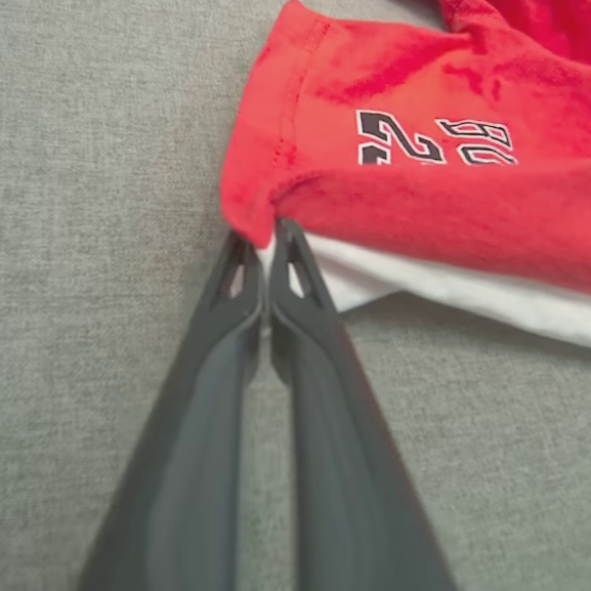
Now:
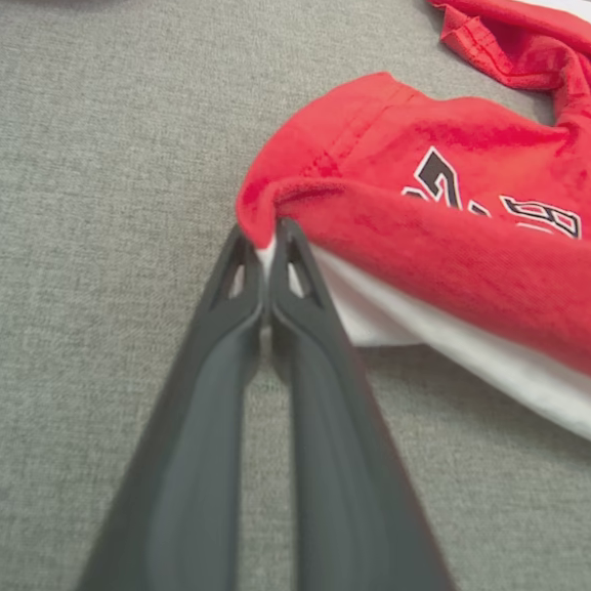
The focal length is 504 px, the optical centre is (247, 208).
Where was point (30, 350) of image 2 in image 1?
out of view
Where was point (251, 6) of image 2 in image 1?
out of view
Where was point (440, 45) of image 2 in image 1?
out of view
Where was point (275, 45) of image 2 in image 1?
out of view
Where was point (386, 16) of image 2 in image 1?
out of view
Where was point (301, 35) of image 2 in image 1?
out of view
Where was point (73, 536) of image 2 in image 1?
out of view
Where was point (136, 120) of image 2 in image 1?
out of view
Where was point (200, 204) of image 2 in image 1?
out of view
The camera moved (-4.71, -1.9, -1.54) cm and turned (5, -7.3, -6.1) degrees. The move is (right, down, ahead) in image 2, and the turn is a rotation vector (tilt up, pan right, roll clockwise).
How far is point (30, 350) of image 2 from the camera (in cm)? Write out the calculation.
In image 1: out of view, so can't triangulate
Depth ≈ 12.5 cm
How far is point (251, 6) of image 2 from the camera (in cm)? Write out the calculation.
In image 1: out of view, so can't triangulate
Depth ≈ 25.0 cm
